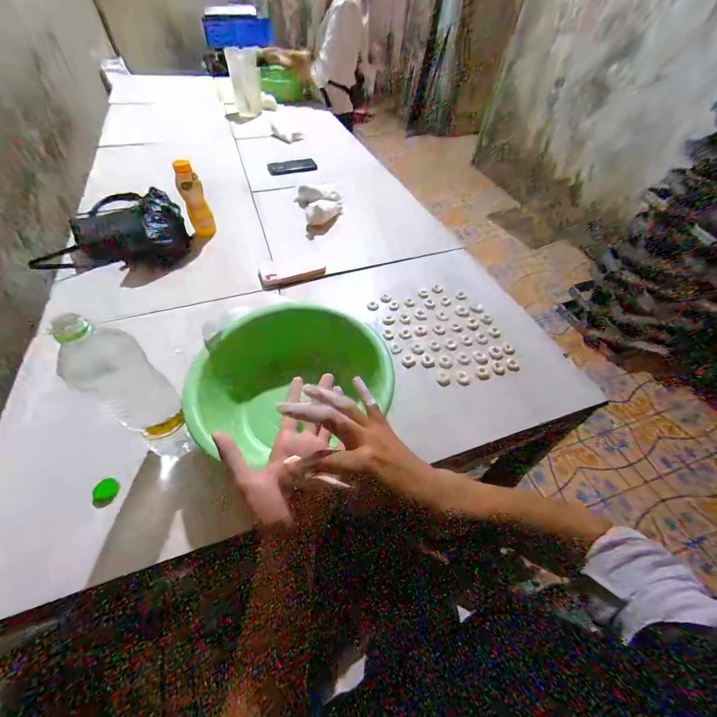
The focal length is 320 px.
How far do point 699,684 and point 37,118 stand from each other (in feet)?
7.715

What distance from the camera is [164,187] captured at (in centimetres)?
106.4

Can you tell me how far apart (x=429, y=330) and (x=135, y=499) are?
1.852ft

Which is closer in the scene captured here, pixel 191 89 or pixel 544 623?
pixel 544 623

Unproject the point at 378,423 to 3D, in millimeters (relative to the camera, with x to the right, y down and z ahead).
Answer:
(19, 61, 298)

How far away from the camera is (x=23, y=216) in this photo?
1235mm

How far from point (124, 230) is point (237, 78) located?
1.139 metres

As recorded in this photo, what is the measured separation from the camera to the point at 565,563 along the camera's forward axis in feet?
0.941

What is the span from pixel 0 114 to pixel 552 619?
210.9 cm

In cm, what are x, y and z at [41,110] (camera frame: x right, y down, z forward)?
(-138.9, -108.6, 140.0)

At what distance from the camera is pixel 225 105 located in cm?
152.3

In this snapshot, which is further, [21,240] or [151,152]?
[21,240]

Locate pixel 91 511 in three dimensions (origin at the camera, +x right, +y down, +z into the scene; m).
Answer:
(-0.359, 0.206, 0.431)

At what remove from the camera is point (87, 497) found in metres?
0.436

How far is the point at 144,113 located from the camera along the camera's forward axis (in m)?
1.360

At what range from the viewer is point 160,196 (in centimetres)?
79.3

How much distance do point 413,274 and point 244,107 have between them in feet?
4.533

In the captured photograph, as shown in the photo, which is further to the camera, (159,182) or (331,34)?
(331,34)

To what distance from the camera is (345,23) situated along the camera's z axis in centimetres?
145.8

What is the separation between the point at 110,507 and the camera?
443mm

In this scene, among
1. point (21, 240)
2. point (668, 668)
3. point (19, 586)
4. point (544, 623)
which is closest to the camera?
point (668, 668)

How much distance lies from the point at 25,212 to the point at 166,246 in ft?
3.270

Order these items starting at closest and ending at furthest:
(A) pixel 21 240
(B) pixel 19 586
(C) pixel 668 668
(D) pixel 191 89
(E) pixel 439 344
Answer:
1. (C) pixel 668 668
2. (B) pixel 19 586
3. (E) pixel 439 344
4. (A) pixel 21 240
5. (D) pixel 191 89
